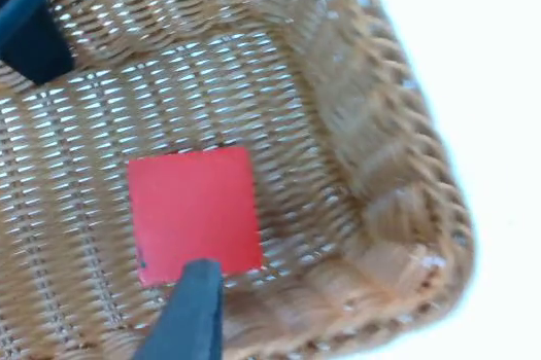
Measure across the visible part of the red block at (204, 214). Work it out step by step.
Real span ≈ 4.9 cm
Edges: (134, 223), (254, 208)
Apparent span = √((254 − 134)² + (223 − 208)²) = 121 px
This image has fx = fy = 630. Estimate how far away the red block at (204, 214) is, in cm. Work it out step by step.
Depth = focal length × real span ÷ apparent span = 630 × 4.9 ÷ 121 = 25.5 cm
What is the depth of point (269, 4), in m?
0.384
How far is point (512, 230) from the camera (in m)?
0.436
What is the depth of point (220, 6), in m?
0.383
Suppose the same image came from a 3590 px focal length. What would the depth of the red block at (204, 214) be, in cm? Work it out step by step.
Depth = focal length × real span ÷ apparent span = 3590 × 4.9 ÷ 121 = 145.4 cm
